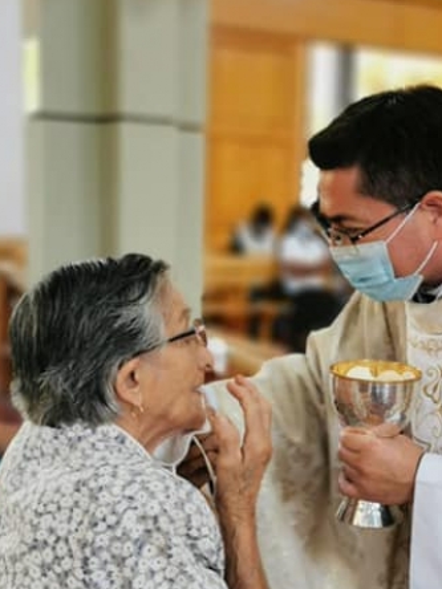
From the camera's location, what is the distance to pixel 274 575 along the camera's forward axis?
2023mm

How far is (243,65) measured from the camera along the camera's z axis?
31.5 ft

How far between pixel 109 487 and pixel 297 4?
8.80 meters

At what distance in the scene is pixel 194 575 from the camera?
4.05ft

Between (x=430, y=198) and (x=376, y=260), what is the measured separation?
0.13 meters

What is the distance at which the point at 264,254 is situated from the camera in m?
8.84

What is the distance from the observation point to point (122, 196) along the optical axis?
4642 millimetres

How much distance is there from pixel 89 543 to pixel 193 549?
0.40ft

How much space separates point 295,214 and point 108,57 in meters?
3.94

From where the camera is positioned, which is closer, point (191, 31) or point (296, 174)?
point (191, 31)

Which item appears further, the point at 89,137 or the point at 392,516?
the point at 89,137

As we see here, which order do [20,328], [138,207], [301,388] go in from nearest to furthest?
[20,328] < [301,388] < [138,207]

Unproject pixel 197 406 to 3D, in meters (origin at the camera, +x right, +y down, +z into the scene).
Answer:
(-0.03, 0.16, 1.53)

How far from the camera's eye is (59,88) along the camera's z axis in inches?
185

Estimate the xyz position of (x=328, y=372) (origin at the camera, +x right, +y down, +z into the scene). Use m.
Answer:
(0.21, 0.15, 2.05)

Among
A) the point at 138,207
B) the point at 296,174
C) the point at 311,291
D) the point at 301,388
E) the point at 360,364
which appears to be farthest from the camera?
the point at 296,174

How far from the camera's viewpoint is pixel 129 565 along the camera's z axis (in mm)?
1223

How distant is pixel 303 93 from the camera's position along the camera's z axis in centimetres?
986

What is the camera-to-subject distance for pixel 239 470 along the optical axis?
1.61 meters

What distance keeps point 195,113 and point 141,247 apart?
0.72m

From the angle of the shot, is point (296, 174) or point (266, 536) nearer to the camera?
point (266, 536)

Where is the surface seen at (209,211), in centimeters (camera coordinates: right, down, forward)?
(-10, -72, 958)

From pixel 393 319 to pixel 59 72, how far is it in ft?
10.0
